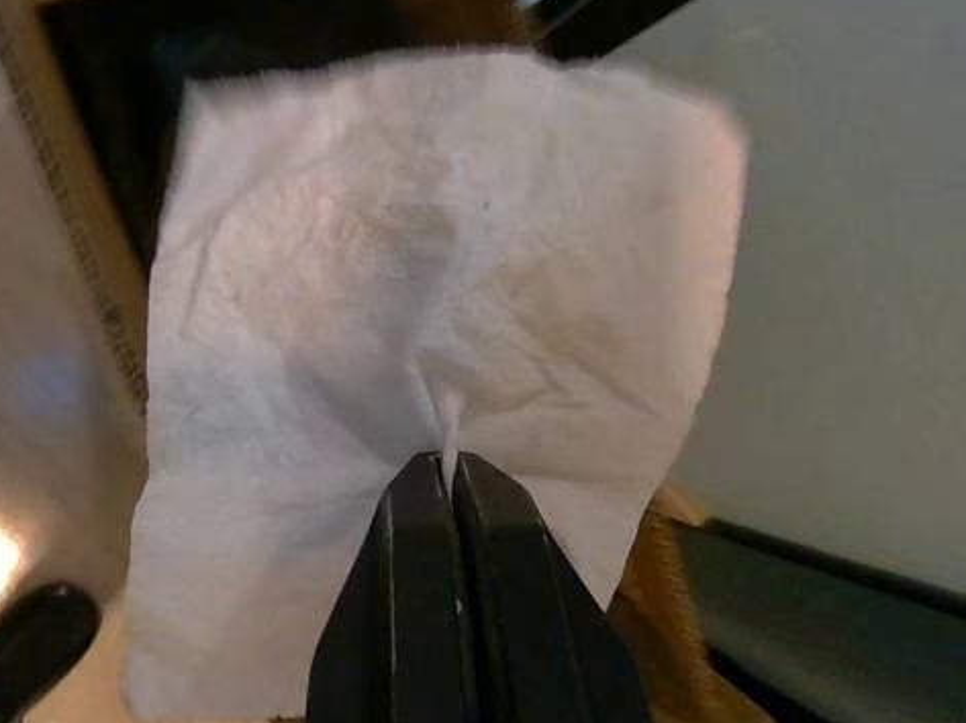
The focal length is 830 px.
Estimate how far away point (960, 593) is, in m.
0.514
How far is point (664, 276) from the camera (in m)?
0.115
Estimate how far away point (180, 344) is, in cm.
12.2
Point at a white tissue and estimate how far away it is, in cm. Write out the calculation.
Location: (419, 321)
Opposite edges: (147, 370), (693, 414)
Size in pixels = √((693 − 147)² + (414 − 370)²) = 548 px
True size ≈ 7.9 cm
Depth = focal length × true size ÷ size in pixels = 830 × 7.9 ÷ 548 = 12.0 cm
